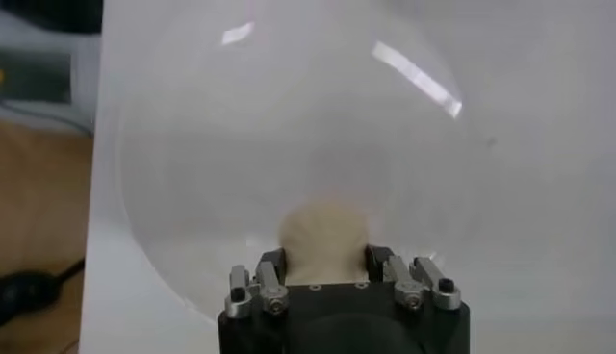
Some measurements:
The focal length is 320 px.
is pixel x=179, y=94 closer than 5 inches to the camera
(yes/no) No.
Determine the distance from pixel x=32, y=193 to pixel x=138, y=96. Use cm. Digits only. 97.6
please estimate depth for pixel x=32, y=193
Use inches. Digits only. 37.2
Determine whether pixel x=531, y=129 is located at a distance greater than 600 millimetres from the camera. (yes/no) No.
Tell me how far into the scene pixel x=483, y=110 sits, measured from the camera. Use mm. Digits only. 330
